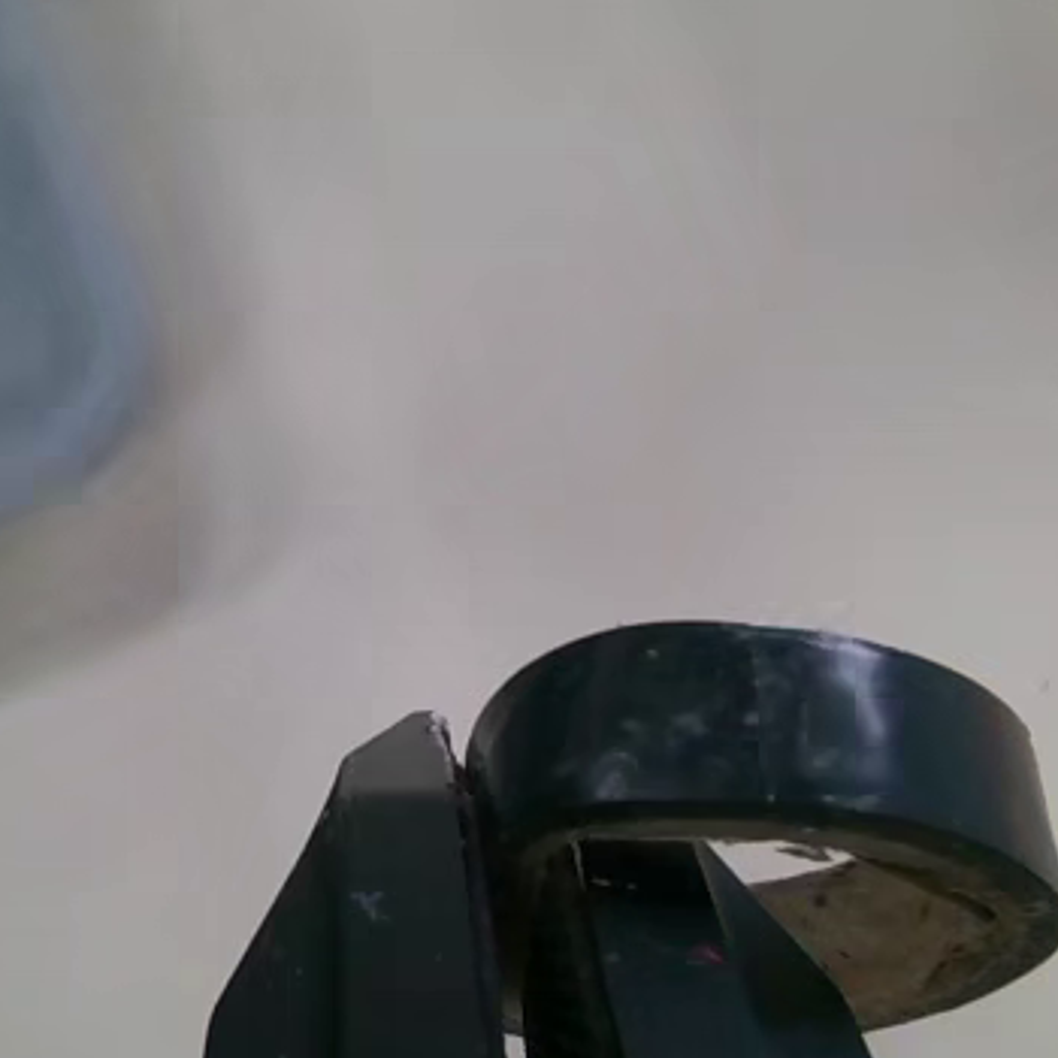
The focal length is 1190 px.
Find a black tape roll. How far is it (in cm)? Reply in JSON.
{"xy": [832, 748], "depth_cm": 6.6}
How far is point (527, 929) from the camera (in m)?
0.076
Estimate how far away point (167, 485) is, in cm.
12.7
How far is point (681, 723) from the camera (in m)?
0.068
